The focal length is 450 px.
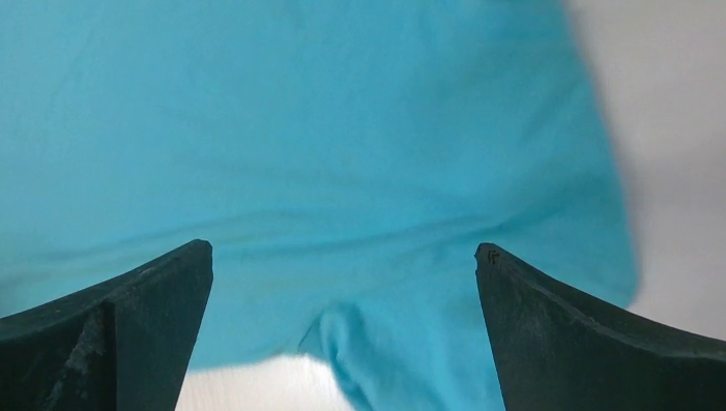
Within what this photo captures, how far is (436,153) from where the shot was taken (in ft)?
0.811

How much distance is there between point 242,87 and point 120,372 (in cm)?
23.0

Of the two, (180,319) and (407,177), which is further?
(407,177)

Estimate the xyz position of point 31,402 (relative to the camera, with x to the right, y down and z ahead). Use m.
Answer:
(-0.051, 0.030, 0.068)

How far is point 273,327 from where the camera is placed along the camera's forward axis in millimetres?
301

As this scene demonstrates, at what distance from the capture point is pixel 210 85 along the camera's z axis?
301mm

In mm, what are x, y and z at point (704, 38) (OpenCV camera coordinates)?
(153, -75, 198)

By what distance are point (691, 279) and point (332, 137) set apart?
7.75 inches

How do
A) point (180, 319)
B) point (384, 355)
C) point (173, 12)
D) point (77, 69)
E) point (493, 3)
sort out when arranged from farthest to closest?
1. point (77, 69)
2. point (173, 12)
3. point (384, 355)
4. point (493, 3)
5. point (180, 319)

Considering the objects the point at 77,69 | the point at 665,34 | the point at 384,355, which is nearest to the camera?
the point at 665,34

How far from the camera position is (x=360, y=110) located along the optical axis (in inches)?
10.33

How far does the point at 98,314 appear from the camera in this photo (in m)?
0.085

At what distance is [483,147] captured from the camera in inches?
9.34

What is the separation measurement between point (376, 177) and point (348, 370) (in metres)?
0.121

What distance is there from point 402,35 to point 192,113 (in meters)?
0.157

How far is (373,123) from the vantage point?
26.0 cm

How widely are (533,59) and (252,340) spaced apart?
0.247 metres

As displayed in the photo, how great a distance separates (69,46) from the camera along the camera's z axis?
350mm

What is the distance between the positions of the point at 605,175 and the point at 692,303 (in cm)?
7.1

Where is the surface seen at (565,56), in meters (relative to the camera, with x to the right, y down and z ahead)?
(0.100, -0.074, 0.220)

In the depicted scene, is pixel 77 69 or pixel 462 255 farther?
pixel 77 69

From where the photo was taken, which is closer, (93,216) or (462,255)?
(462,255)

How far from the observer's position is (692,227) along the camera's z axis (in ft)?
0.680
